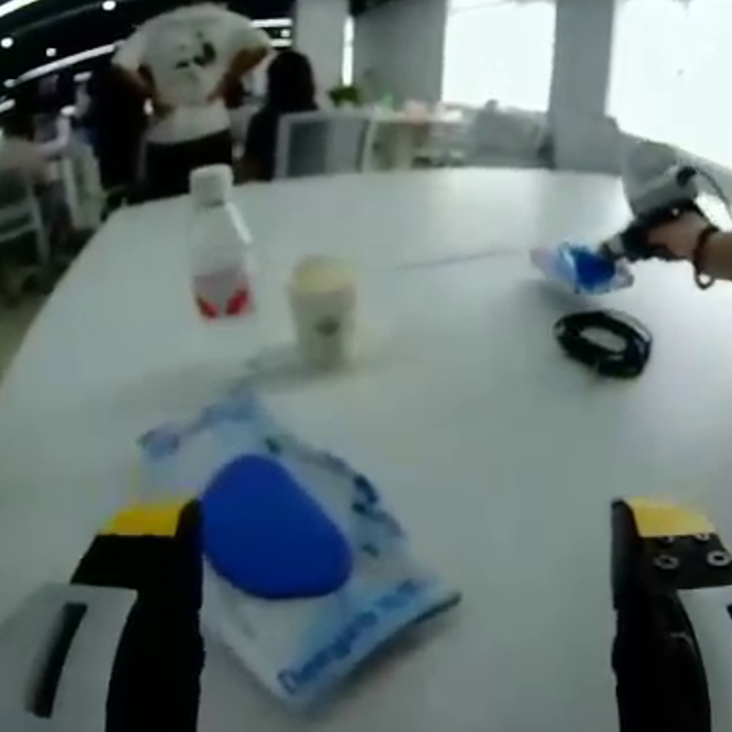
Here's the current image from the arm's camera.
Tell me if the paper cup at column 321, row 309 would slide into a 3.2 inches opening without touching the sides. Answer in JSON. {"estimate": true}
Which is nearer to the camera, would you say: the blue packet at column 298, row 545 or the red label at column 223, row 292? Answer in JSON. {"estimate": "blue packet"}
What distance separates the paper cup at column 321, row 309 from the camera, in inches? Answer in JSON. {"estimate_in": 12.5}
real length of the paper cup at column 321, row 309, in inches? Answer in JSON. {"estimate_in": 3.3}
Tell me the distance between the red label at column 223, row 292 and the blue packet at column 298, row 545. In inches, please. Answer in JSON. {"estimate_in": 7.3}
